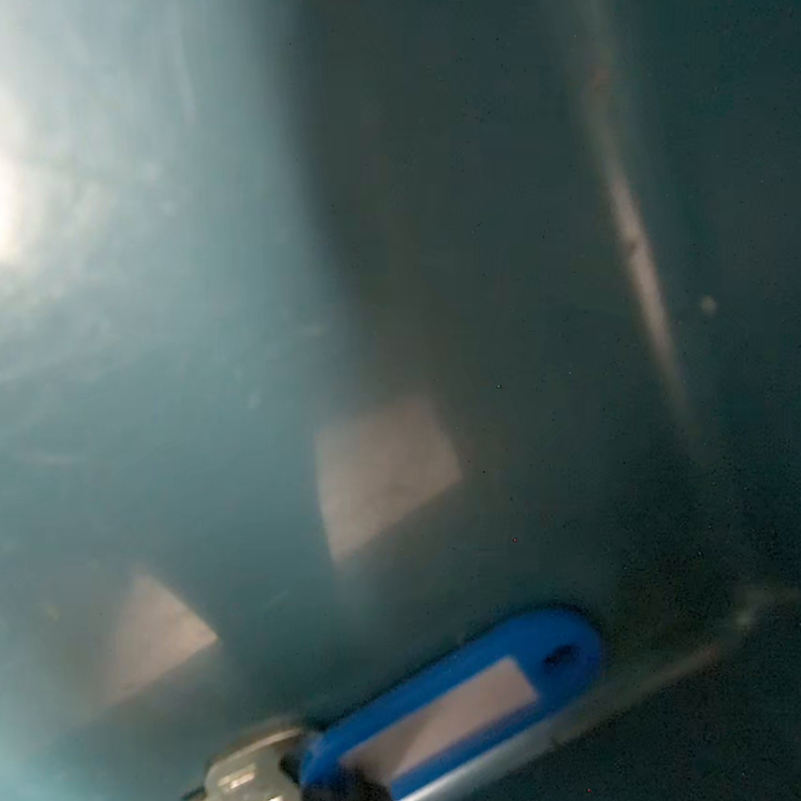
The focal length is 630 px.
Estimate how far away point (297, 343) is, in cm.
6.3
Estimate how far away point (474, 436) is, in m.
0.07
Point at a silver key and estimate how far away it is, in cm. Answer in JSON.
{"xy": [244, 798], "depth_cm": 9.8}
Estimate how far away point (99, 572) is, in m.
0.07
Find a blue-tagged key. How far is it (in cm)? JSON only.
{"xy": [500, 685], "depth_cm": 9.3}
